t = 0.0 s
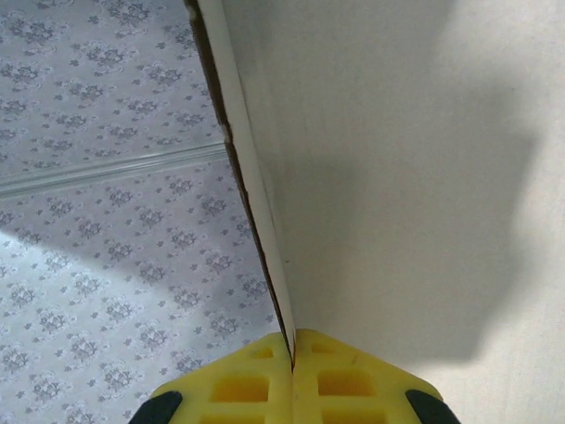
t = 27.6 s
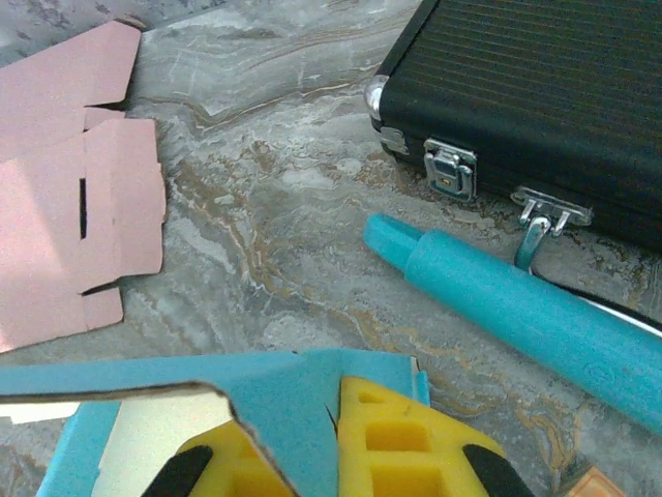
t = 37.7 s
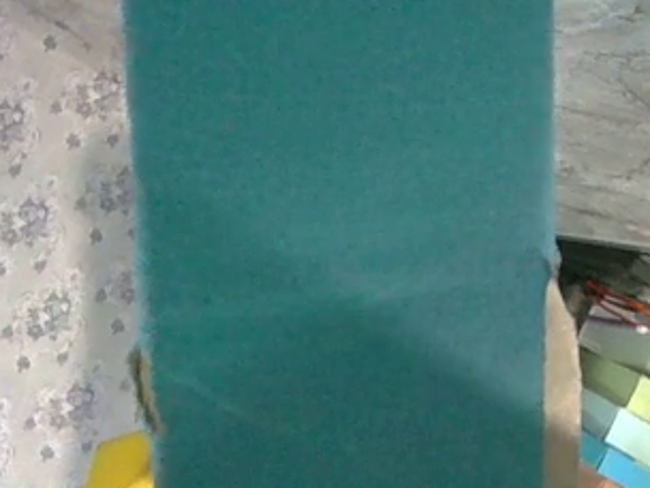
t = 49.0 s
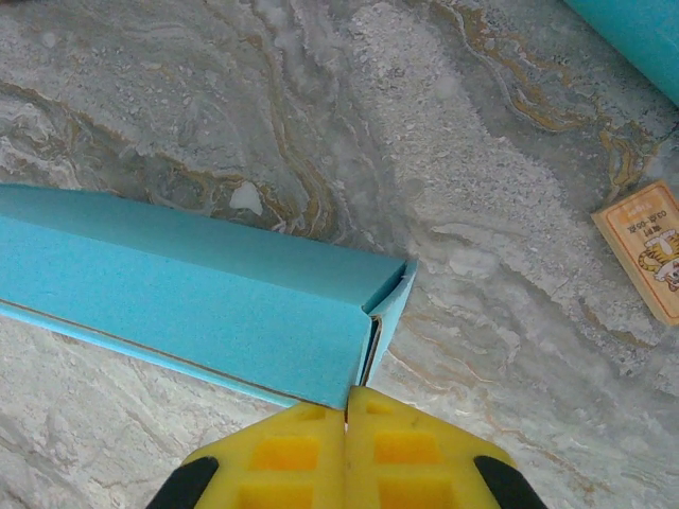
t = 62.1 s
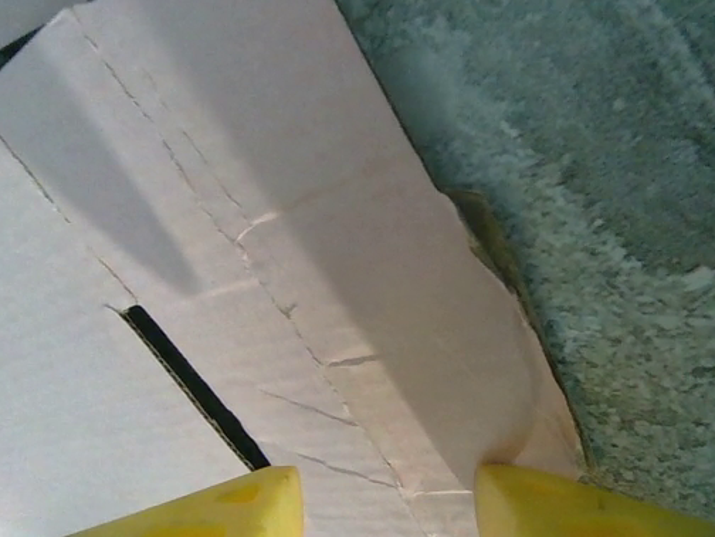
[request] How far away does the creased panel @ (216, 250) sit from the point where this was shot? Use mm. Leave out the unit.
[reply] 89
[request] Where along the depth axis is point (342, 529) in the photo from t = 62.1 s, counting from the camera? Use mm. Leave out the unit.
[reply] 116
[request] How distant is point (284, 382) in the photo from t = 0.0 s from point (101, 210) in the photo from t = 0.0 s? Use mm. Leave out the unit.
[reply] 784
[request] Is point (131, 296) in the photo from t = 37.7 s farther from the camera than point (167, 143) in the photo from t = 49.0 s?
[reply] Yes
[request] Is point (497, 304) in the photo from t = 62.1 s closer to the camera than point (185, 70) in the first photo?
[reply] Yes
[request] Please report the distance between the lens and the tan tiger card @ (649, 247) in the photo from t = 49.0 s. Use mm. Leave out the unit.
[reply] 184
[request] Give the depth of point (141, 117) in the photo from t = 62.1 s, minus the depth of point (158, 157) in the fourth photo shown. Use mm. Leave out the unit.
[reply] -178
